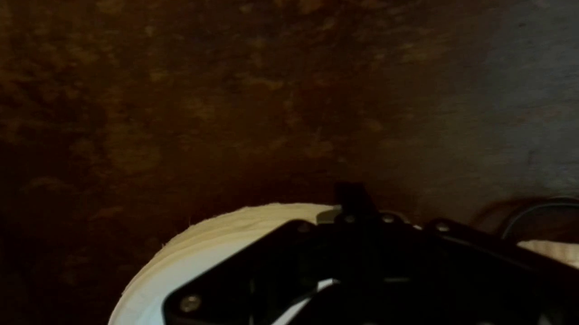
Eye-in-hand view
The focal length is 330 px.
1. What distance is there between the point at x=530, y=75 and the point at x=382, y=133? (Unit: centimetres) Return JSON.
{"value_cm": 7.9}
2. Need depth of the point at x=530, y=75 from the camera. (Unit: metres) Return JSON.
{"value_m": 0.171}
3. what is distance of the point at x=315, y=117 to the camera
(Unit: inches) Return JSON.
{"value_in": 7.4}
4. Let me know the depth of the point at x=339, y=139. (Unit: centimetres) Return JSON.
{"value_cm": 19.2}
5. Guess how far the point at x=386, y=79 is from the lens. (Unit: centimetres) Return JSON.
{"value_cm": 17.6}
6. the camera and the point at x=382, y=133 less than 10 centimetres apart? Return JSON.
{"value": false}
